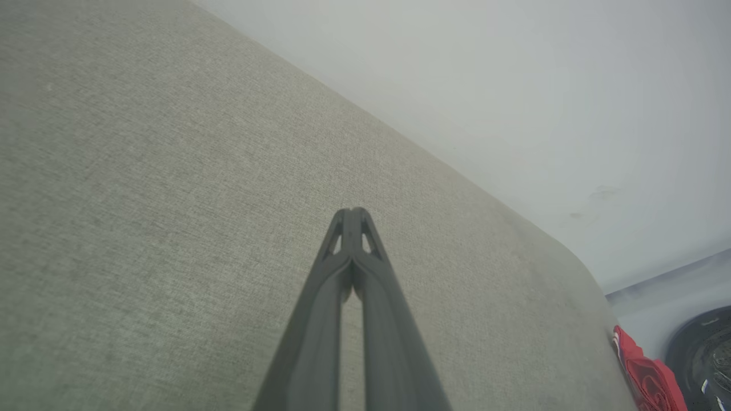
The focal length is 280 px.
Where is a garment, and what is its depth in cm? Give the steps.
Position in the image: (646, 377)
Endpoints: (626, 377), (664, 363)
Size in the image = √((664 − 626)² + (377 − 363)²) = 40 px
Real size ≈ 5.4 cm
Distance = focal length × real size / size in the image = 280 × 5.4 / 40 = 37.8 cm
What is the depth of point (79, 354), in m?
0.119
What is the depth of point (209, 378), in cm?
14.2
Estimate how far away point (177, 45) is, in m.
0.275
